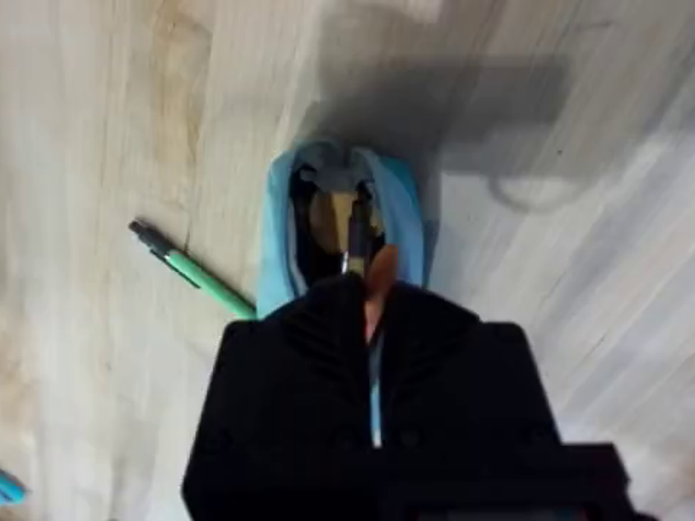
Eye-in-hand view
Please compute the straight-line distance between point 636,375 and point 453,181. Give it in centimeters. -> 17.3
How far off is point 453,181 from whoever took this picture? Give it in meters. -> 0.291
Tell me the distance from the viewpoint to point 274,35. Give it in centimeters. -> 27.5
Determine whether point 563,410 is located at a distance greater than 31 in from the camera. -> no
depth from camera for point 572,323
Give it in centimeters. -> 32.0
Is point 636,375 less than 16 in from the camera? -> yes
